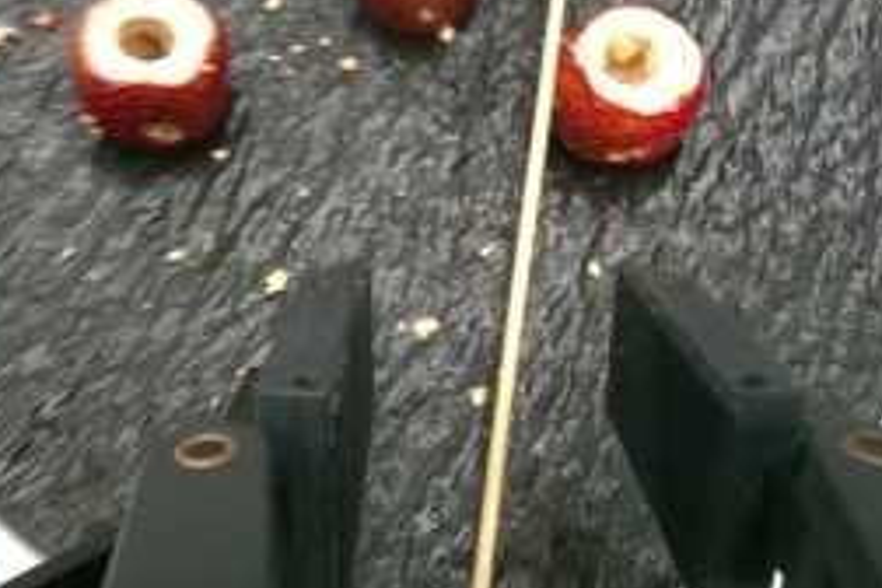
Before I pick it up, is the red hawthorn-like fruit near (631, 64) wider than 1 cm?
Yes.
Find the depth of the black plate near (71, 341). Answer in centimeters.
13.3 cm.
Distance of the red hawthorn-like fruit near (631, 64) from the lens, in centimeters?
14.9 cm.
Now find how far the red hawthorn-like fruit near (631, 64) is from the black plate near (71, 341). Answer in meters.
0.117 m.
